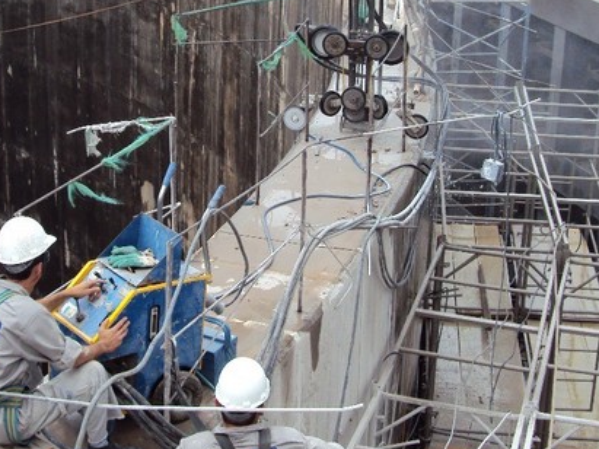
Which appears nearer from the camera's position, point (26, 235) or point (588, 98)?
point (26, 235)

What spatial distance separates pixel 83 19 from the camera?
19239 mm

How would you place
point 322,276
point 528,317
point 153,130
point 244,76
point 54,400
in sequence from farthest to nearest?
point 244,76
point 528,317
point 322,276
point 153,130
point 54,400

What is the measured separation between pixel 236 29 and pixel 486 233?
507 cm

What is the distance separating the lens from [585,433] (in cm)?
950

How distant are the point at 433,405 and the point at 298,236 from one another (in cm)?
140

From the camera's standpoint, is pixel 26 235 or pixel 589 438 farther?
pixel 589 438

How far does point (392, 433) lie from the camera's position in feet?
32.5

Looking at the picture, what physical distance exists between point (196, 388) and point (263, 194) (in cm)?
306

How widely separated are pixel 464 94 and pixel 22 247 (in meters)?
10.7

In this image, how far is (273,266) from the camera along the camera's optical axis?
24.0ft

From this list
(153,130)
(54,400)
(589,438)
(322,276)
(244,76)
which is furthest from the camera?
(244,76)

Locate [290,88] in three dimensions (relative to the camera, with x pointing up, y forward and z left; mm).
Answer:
(1558, 13101, 100)

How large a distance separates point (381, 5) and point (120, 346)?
5.32 m

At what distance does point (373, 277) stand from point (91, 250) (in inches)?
473

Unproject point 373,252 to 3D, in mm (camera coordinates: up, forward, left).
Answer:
(-198, 8159, -521)

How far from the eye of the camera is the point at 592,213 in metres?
14.4

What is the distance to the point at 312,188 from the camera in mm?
8806

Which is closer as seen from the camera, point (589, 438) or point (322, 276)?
point (322, 276)

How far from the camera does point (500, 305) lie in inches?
427

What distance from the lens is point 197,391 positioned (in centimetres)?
569

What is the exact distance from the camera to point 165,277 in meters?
5.42

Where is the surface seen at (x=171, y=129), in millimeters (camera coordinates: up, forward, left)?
(482, 5775, 649)
